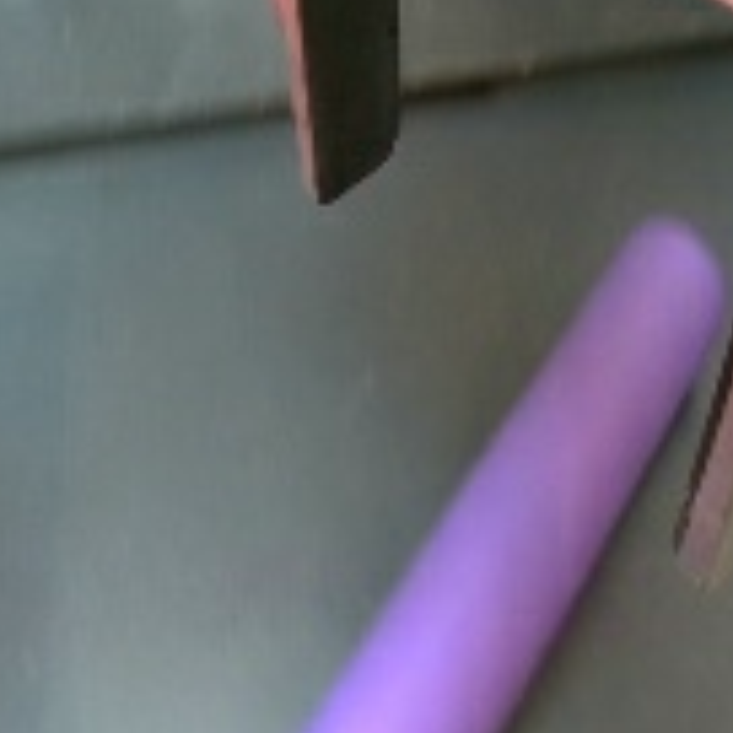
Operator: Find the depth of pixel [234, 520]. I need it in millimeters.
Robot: Close to 221 millimeters.
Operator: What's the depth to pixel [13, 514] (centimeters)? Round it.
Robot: Close to 23 centimeters.
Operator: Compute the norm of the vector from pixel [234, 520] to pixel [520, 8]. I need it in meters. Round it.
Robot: Somewhere around 0.16 meters.
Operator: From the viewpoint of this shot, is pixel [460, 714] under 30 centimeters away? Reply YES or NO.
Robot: YES
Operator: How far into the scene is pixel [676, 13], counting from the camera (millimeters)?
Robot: 293 millimeters from the camera.
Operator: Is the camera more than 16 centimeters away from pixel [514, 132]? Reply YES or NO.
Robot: YES
